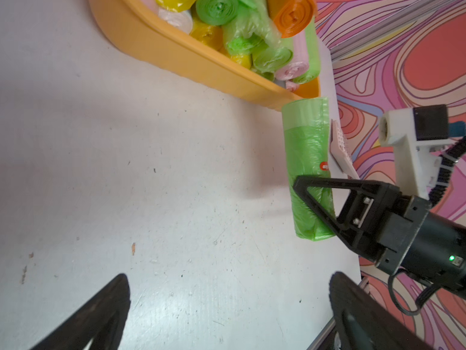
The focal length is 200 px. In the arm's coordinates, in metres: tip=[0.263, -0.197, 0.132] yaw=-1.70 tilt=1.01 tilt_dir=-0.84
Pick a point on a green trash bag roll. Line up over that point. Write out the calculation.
Green trash bag roll: at (217, 6)
Spot straight below the gripper: (129, 256)
Offset right in the image ≈ 0.030 m
Offset up in the image ≈ 0.213 m
Image right, in the arm's axes = (cos(yaw), sin(yaw)) = (cos(-1.70), sin(-1.70)) = (-0.129, -0.992)
Image up, in the arm's axes = (-sin(yaw), cos(yaw)) = (0.992, -0.129)
Move = offset right × image right + offset up × image up = 0.030 × (-0.129, -0.992) + 0.213 × (0.992, -0.129) = (0.207, -0.057) m
New position = tip + move = (0.263, -0.197) + (0.207, -0.057) = (0.470, -0.254) m
Length of the move = √(0.207² + (-0.057)²) = 0.215 m
Lined up before the move (within 0.02 m)? 0.215 ≥ 0.02, so no
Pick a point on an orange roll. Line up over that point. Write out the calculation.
Orange roll: at (291, 7)
Spot straight below the gripper: (129, 256)
Offset right in the image ≈ 0.083 m
Offset up in the image ≈ 0.216 m
Image right, in the arm's axes = (cos(yaw), sin(yaw)) = (cos(-1.70), sin(-1.70)) = (-0.129, -0.992)
Image up, in the arm's axes = (-sin(yaw), cos(yaw)) = (0.992, -0.129)
Move = offset right × image right + offset up × image up = 0.083 × (-0.129, -0.992) + 0.216 × (0.992, -0.129) = (0.204, -0.110) m
New position = tip + move = (0.263, -0.197) + (0.204, -0.110) = (0.467, -0.307) m
Length of the move = √(0.204² + (-0.110)²) = 0.232 m
Lined up before the move (within 0.02 m)? 0.232 ≥ 0.02, so no
